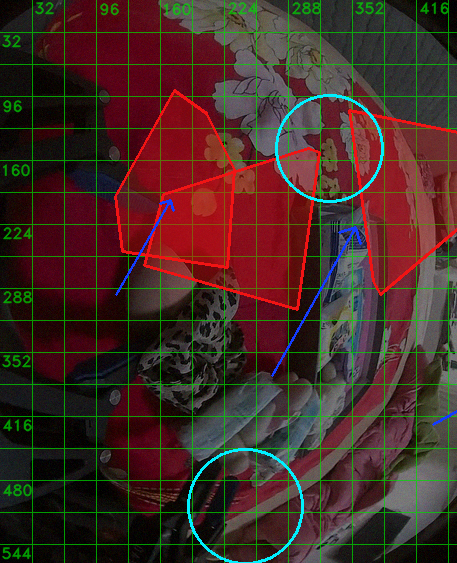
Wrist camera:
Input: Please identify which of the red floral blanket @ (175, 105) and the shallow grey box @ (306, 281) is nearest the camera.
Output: That would be the red floral blanket.
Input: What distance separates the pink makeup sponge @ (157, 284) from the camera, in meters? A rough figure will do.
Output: Depth: 0.10 meters.
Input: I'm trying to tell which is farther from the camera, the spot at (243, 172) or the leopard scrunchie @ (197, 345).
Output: It would be the spot at (243, 172).
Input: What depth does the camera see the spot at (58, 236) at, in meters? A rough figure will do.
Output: Roughly 0.10 meters from the viewpoint.
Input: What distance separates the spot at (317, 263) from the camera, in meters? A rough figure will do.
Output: Roughly 0.16 meters from the viewpoint.
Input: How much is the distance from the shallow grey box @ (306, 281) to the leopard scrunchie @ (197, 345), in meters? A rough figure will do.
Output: Around 0.12 meters, point to point.
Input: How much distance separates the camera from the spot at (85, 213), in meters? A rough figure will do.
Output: Approximately 0.10 meters.
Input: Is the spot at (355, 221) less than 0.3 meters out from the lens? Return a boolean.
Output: True
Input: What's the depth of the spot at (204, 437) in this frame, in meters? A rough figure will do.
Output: I'd estimate 0.11 meters.
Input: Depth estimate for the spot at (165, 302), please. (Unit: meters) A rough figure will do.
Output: Approximately 0.10 meters.
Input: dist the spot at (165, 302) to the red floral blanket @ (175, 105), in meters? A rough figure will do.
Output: I get 0.13 meters.
